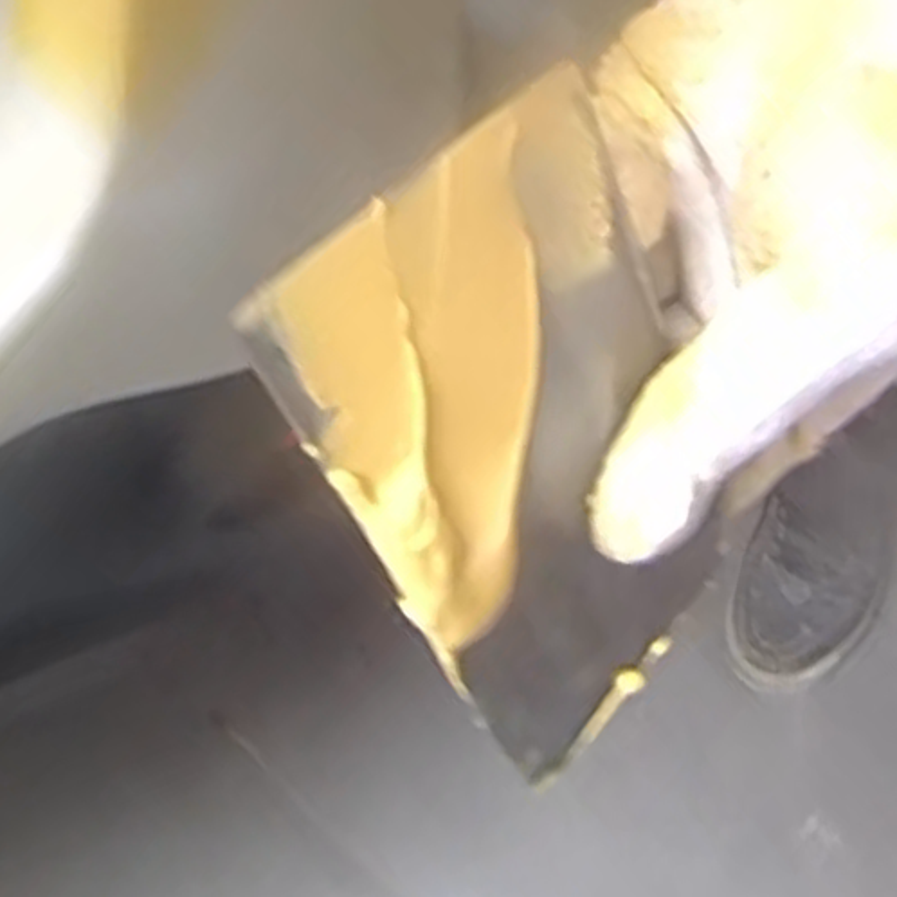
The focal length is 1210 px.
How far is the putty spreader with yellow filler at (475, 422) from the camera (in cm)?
23.0
